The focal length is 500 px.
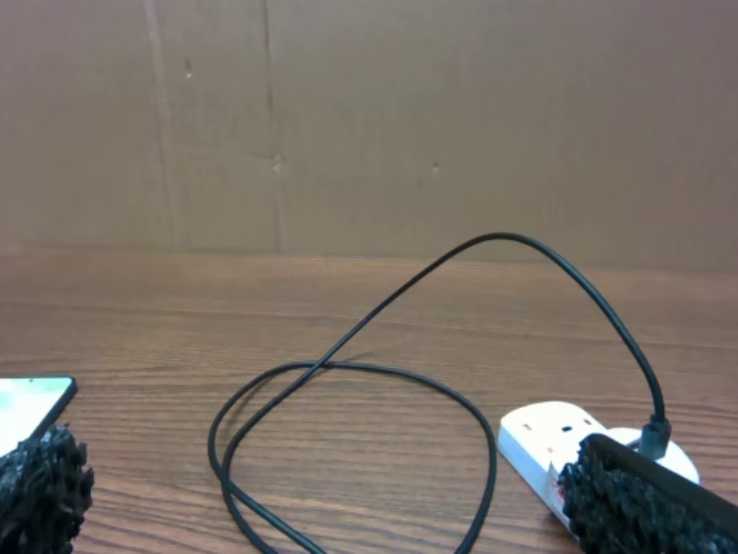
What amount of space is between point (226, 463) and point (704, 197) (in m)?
0.572

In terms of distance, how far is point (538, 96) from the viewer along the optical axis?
21.66 inches

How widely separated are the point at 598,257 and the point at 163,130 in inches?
21.71

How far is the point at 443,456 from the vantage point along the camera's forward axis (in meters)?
0.340

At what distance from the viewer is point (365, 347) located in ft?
1.494

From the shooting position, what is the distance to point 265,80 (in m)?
0.567

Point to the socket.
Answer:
(569,439)

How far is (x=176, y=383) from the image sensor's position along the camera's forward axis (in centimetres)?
40.1

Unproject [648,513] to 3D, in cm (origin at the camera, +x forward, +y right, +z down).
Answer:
(7.6, 4.1, 3.5)

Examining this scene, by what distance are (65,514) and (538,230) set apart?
590 mm

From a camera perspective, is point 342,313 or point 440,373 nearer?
point 440,373

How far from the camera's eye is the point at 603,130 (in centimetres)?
55.8

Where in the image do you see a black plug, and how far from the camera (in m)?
(657,439), 0.255 m

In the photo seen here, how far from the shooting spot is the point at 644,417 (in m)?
0.379

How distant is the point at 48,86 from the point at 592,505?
718 millimetres

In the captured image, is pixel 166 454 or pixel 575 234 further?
pixel 575 234

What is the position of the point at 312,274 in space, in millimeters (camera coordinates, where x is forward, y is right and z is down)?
(592, -68, -3)

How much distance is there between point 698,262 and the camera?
0.606 m
